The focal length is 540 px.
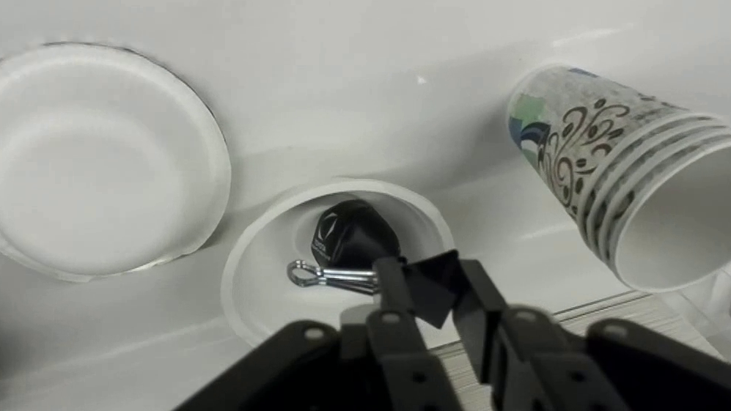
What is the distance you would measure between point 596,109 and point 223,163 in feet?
0.674

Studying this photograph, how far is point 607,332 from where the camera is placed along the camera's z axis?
121 millimetres

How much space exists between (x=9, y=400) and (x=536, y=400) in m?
0.443

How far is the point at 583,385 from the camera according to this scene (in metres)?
0.096

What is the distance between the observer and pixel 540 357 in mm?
105

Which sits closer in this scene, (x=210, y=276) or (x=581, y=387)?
(x=581, y=387)

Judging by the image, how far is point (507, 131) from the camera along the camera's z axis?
0.372 m

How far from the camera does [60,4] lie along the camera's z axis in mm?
264

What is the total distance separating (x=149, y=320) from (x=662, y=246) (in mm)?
334

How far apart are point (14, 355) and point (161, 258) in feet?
0.519

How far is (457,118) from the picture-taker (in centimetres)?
35.7

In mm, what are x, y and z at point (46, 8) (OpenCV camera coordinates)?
(-159, -98, 263)

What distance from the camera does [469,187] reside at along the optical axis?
0.392 meters

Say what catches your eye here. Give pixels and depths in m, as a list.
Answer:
- white bowl [256, 268]: 0.367 m

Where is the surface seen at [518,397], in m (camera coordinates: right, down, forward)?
(0.032, 0.040, 0.113)

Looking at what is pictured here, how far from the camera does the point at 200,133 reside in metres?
0.305

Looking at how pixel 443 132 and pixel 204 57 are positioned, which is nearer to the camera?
pixel 204 57

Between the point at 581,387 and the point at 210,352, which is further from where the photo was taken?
the point at 210,352
